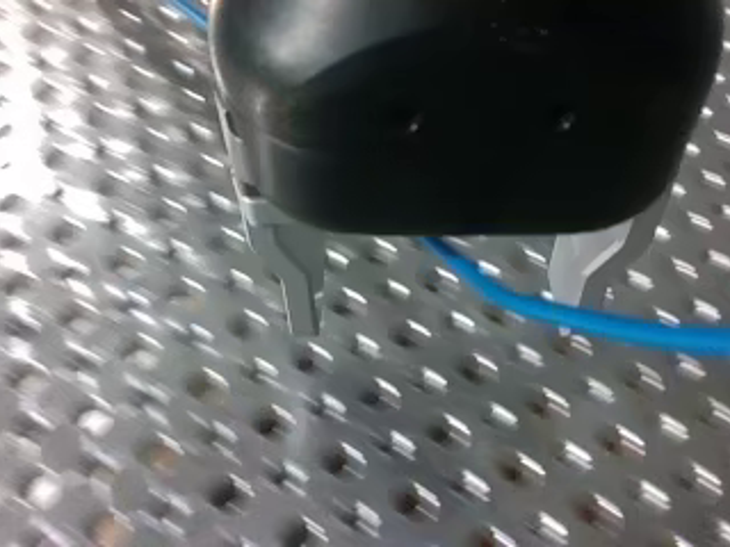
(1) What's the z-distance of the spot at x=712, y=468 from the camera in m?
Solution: 0.174 m
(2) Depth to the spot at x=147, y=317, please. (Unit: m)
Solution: 0.191 m
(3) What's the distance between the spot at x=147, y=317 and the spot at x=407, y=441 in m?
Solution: 0.078 m
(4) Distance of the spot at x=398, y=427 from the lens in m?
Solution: 0.178 m
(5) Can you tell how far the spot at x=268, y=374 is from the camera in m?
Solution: 0.184 m
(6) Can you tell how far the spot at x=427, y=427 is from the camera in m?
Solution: 0.178 m
